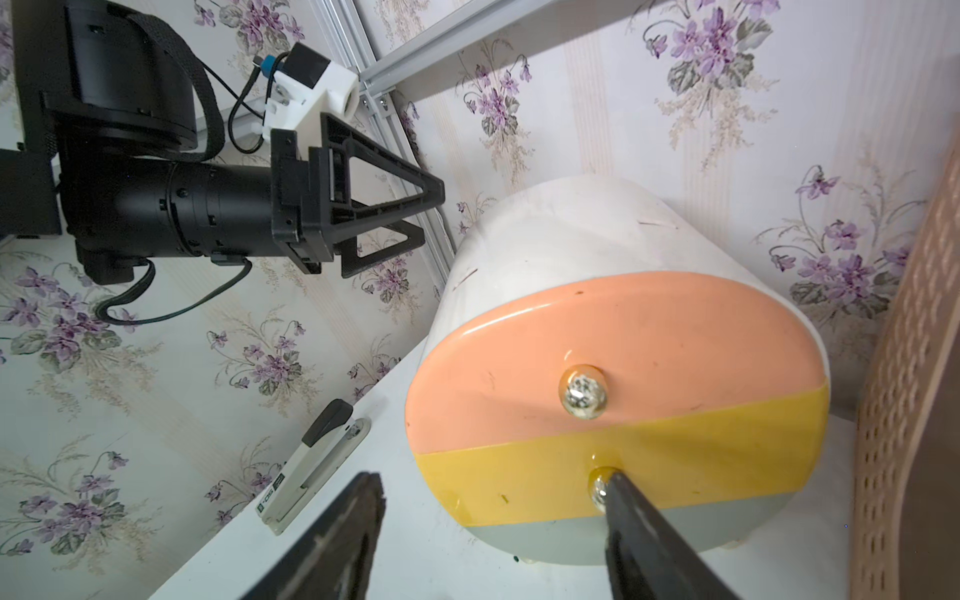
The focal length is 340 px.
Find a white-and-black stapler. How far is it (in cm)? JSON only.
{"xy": [311, 468], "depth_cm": 42.8}
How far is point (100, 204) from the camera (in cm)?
18.6
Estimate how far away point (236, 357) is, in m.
0.464
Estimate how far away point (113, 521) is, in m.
0.400
